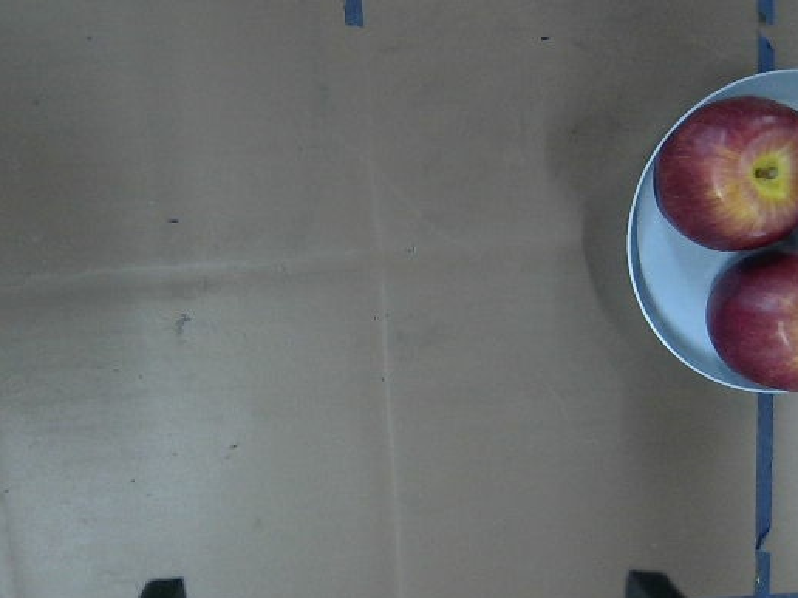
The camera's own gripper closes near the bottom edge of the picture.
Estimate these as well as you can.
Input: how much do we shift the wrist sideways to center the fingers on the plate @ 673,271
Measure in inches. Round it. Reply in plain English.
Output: The left-right offset of the plate @ 673,271 with respect to the end effector is 7 inches right.
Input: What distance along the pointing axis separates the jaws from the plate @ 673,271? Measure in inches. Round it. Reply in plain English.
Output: Counting only the direction the gripper points, the plate @ 673,271 is ahead of the jaw tips by 11 inches.
